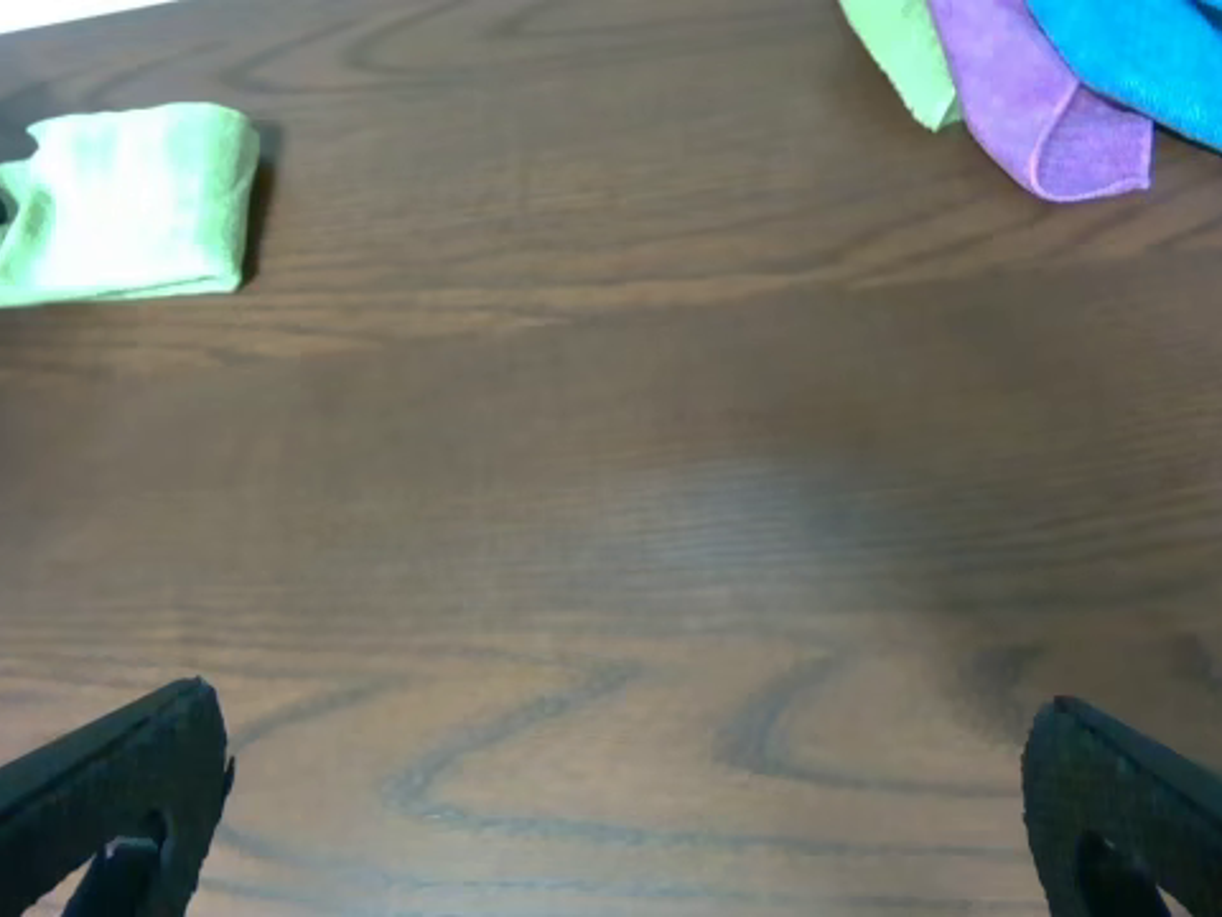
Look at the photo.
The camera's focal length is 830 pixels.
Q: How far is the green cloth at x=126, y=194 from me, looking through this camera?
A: 0.477 meters
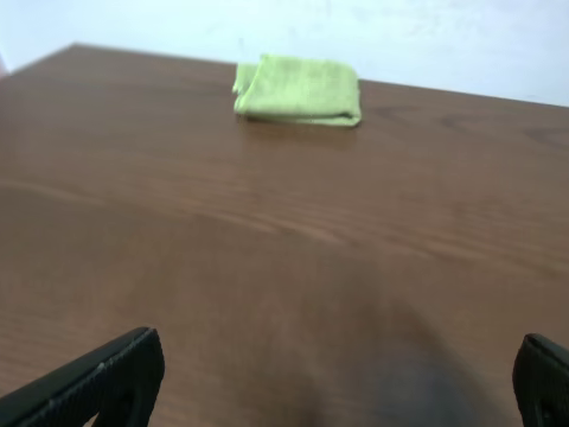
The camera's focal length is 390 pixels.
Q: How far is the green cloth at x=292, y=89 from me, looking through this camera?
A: 0.472 meters
